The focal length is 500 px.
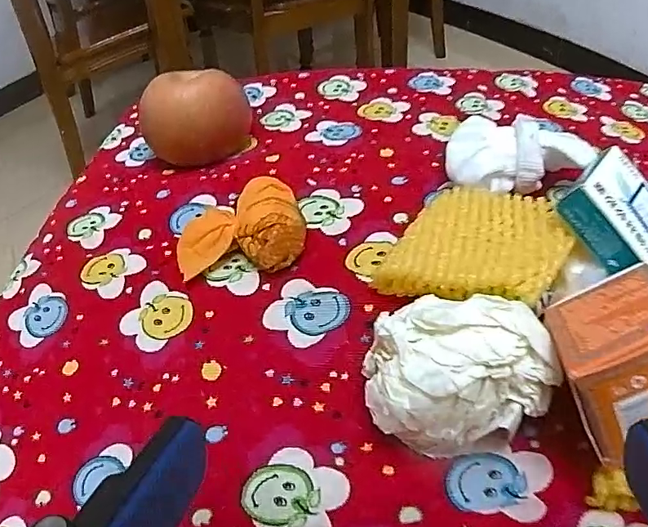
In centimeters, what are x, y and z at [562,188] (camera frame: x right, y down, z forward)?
(14.0, -4.6, 27.2)

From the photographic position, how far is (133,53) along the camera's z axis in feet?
3.64

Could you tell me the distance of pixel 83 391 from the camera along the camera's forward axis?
8.03 inches

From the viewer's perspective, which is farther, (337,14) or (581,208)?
(337,14)

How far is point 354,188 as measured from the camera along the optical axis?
29.0 cm

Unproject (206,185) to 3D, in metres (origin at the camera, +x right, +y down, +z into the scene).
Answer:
(-0.074, -0.048, 0.305)

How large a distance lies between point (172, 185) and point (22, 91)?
2.32m

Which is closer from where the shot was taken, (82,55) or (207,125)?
(207,125)

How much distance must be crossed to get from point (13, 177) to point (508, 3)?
79.35 inches

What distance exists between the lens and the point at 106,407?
19.8 centimetres

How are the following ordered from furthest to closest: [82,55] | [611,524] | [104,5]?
[104,5] → [82,55] → [611,524]

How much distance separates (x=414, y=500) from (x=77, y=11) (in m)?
1.87

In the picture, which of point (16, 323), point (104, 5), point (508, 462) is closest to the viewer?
point (508, 462)

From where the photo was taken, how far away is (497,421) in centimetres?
15.3

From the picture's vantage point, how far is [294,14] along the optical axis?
3.646 feet

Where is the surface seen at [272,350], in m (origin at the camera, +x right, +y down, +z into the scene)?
(-0.023, 0.037, 0.212)

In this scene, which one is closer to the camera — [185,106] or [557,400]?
[557,400]

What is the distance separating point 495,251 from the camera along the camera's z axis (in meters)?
0.20

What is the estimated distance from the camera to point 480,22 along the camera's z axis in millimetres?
1924

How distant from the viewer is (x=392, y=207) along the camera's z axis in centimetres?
27.3

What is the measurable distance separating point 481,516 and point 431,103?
0.30m

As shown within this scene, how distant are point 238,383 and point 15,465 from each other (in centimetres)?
11.1

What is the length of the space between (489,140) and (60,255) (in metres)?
0.26
